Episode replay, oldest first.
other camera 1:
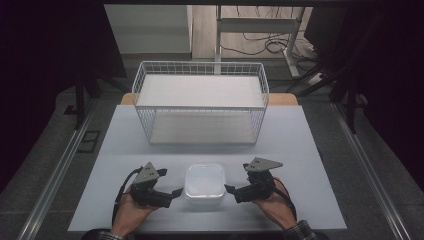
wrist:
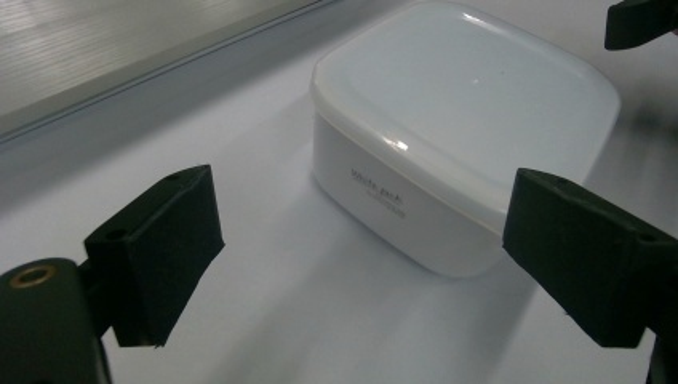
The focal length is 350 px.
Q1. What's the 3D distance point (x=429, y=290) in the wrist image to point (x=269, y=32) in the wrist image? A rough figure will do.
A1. 22 cm

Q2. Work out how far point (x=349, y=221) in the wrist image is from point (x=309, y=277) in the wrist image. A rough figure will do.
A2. 4 cm

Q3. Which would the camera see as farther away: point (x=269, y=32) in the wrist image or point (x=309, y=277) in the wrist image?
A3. point (x=269, y=32) in the wrist image

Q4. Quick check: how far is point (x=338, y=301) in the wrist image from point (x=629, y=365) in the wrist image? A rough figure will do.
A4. 13 cm

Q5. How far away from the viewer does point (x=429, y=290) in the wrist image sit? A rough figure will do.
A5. 16 cm

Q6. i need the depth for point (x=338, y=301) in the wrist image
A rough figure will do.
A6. 15 cm

